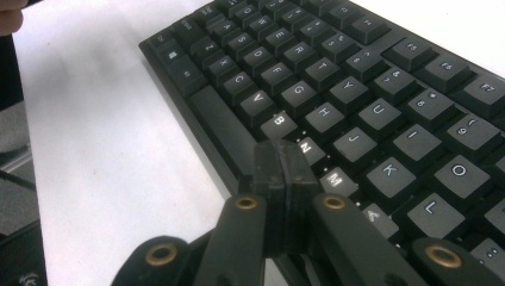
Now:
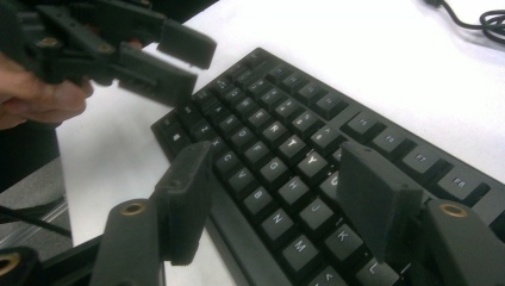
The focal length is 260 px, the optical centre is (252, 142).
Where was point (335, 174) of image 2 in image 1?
[378, 102]
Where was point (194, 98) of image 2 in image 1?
[196, 14]
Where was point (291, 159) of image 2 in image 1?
[320, 83]
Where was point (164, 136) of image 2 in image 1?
[157, 54]
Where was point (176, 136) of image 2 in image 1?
[173, 54]
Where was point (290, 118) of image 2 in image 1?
[318, 39]
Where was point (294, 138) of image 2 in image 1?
[325, 62]
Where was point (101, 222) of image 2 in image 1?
[73, 149]
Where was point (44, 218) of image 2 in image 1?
[4, 167]
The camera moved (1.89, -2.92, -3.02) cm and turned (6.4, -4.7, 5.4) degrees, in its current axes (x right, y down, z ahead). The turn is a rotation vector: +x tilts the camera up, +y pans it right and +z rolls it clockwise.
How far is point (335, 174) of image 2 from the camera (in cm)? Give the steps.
In image 1: (378, 102)
Lens distortion: small
Corrected for the turn = (378, 102) rotated by (-6.4, 4.7, -5.4) degrees = (400, 117)
Disparity in x = 400 − 335 = 65 px
Pixels from centre = 400 − 252 = 148 px
Depth = (focal length × move right − pixels from centre × move ahead) / disparity = (260 × 1.89 − 148 × (-3.02)) / 65 = (491.4 − (-446.96)) / 65 = 938.36 / 65 = 14.4 cm
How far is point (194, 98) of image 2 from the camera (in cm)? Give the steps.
In image 1: (196, 14)
Lens distortion: small
Corrected for the turn = (196, 14) rotated by (-6.4, 4.7, -5.4) degrees = (210, 54)
Disparity in y = 54 − 98 = -44 px
Pixels from centre = 54 − 142 = -88 px
Depth = (focal length × move down − pixels from centre × move ahead) / disparity = (260 × (-2.92) − (-88) × (-3.02)) / (-44) = (-759.2 − 265.76) / (-44) = -1024.96 / (-44) = 23.3 cm
